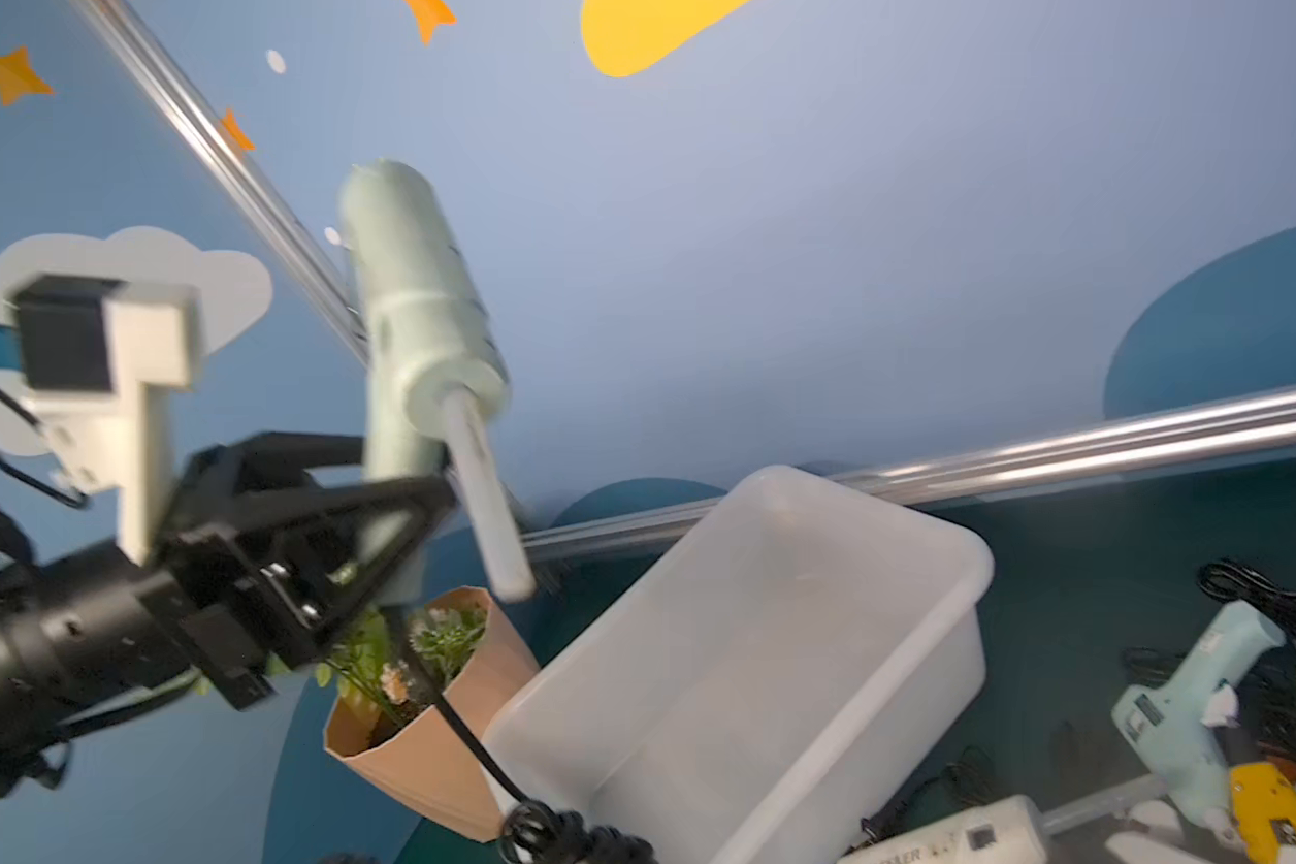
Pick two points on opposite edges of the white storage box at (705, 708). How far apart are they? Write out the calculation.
True size ≈ 29.8 cm
Edge pixels: (599, 618), (855, 835)
Size in the image = √((855 − 599)² + (835 − 618)²) = 336 px
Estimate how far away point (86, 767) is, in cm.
63.9
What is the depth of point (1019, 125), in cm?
49.8
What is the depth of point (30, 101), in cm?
65.9
